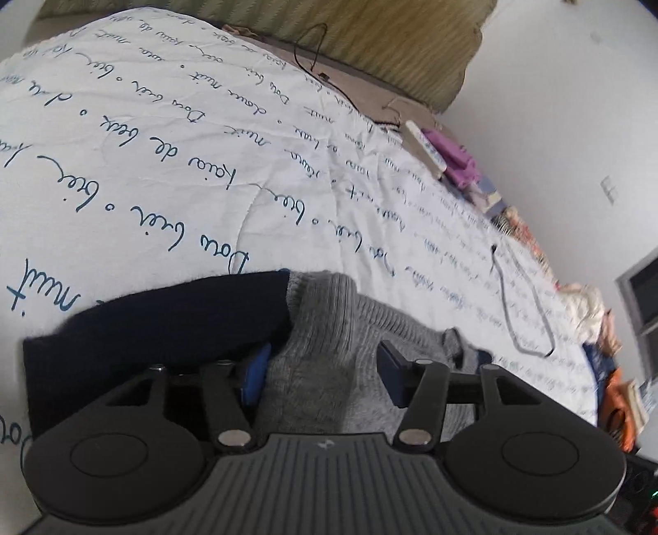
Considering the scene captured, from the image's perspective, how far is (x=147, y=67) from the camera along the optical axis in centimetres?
20.7

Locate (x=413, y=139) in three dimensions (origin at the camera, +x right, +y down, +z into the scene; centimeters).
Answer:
(23.7, -35.9, 74.7)

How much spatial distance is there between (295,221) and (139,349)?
0.496 feet

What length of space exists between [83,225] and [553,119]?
2.30 meters

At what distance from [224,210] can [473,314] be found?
0.31m

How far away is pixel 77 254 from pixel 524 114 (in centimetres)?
226.8

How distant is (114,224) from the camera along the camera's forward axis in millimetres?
136

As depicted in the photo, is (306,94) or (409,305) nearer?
(409,305)

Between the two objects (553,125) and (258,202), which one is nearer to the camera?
(258,202)

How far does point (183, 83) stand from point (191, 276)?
209mm

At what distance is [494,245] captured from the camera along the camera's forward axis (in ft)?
1.91

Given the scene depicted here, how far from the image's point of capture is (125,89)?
181mm

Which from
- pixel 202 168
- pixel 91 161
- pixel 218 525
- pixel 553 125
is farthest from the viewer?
pixel 553 125

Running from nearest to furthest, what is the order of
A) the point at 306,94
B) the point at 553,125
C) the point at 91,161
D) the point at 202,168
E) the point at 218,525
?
the point at 218,525
the point at 91,161
the point at 202,168
the point at 306,94
the point at 553,125

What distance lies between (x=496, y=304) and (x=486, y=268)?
7.3cm

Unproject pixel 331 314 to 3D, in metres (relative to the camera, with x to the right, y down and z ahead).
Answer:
(0.004, 0.022, 0.169)

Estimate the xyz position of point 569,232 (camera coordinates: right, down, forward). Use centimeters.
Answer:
(165.6, -28.2, 158.9)

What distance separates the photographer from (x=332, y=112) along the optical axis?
0.39m

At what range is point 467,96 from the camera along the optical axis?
1690mm

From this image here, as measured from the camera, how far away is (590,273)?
1565mm

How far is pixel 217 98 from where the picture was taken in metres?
0.25

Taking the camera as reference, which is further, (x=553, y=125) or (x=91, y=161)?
(x=553, y=125)

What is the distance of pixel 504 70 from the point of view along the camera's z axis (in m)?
1.47
